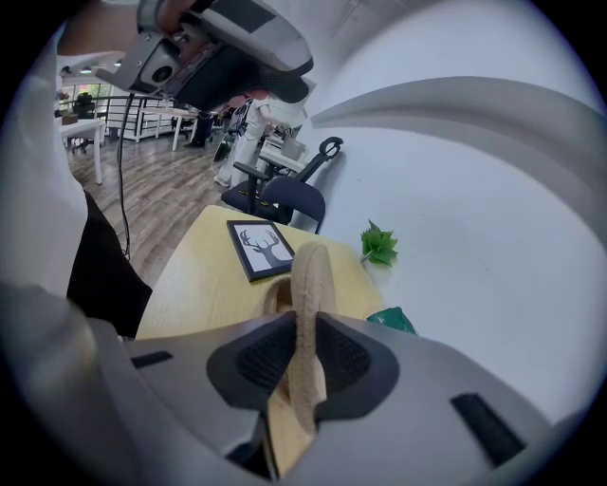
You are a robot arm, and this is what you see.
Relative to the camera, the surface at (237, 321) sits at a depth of 222mm.
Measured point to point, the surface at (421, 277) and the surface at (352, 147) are 978mm apart.
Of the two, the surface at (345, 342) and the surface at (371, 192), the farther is the surface at (371, 192).
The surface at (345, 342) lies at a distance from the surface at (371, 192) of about 727mm.
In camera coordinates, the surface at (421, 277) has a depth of 365mm.
